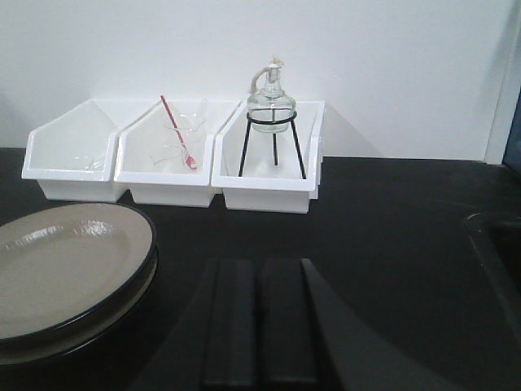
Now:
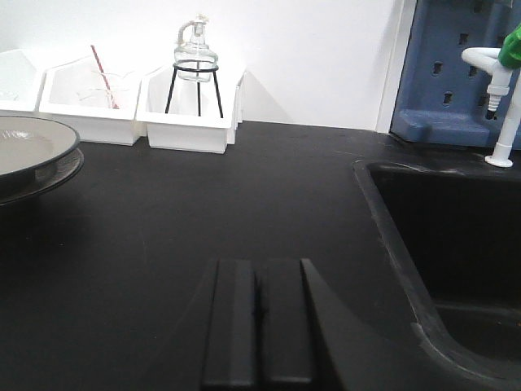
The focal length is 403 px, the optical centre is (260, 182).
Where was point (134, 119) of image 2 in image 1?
[210, 185]
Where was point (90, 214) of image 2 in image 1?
[172, 325]
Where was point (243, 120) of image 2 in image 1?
[324, 157]
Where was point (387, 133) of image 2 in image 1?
[499, 164]
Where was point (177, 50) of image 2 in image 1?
[250, 100]
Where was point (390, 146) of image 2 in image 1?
[507, 186]
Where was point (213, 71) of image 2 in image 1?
[291, 120]
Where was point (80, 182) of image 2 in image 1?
[159, 270]
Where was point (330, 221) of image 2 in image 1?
[452, 331]
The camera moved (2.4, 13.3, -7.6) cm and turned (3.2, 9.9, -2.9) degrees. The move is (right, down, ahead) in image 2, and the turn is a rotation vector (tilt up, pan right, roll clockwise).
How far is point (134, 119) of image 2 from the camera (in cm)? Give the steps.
Same point in image 1: (210, 185)
Lens distortion: small
With the camera's turn undone = (210, 185) rotated by (-3.2, -9.9, 2.9) degrees = (136, 204)
Disparity in y = 204 − 119 = 85 px
Pixels from centre = 204 − 182 = 22 px
Depth = (focal length × move down − pixels from centre × move ahead) / disparity = (403 × 13.3 − 22 × (-7.6)) / 85 = (5359.9 − (-167.2)) / 85 = 5527.1 / 85 = 65.0 cm
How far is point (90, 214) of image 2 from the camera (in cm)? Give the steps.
Same point in image 1: (172, 325)
Lens distortion: small
With the camera's turn undone = (172, 325) rotated by (-3.2, -9.9, 2.9) degrees = (84, 353)
Disparity in y = 353 − 214 = 139 px
Pixels from centre = 353 − 182 = 171 px
Depth = (focal length × move down − pixels from centre × move ahead) / disparity = (403 × 13.3 − 171 × (-7.6)) / 139 = (5359.9 − (-1299.6)) / 139 = 6659.5 / 139 = 47.9 cm
